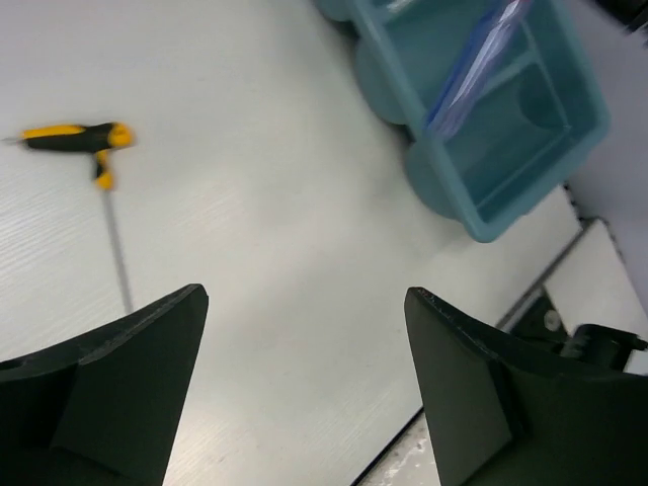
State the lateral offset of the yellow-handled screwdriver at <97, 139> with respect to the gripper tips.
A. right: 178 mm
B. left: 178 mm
B. left: 178 mm
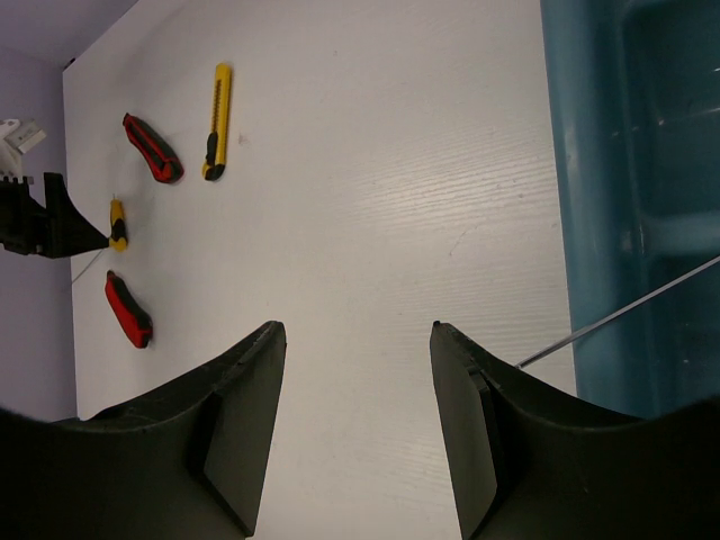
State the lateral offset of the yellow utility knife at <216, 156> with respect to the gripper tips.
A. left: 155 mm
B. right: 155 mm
A. left: 155 mm
